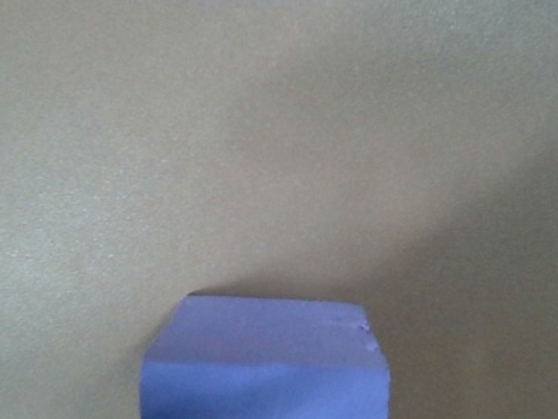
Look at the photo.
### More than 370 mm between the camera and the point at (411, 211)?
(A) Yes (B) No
(B)

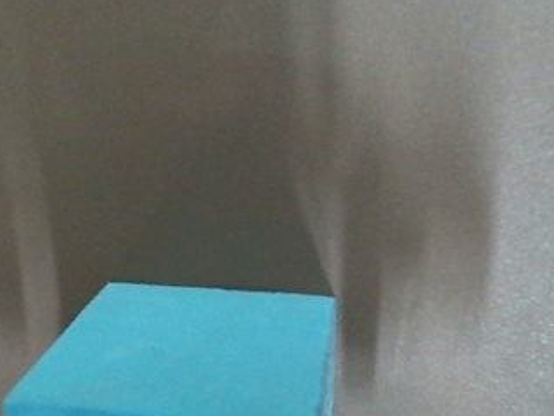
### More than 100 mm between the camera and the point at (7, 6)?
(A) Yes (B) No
(A)

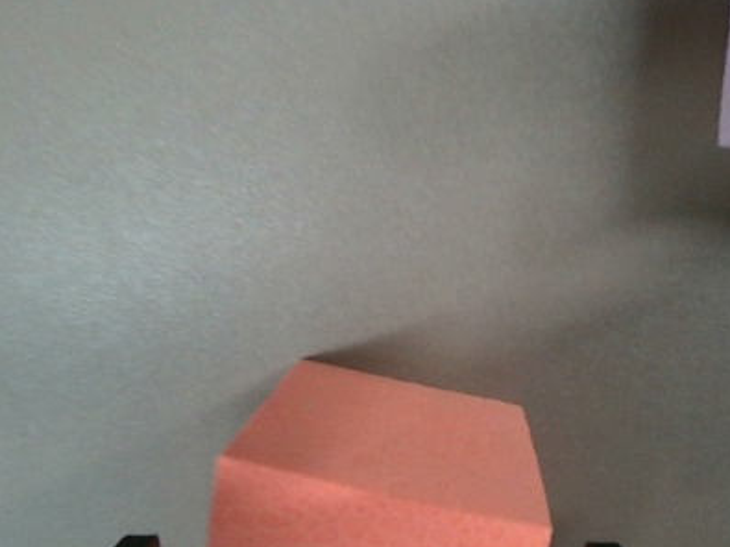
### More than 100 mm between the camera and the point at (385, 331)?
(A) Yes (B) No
(A)

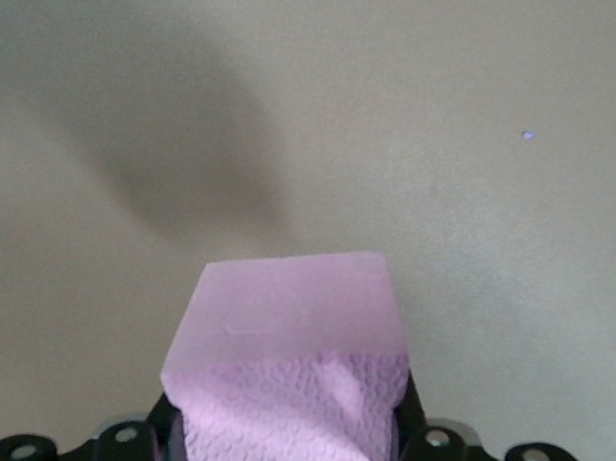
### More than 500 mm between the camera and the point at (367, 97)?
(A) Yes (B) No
(B)

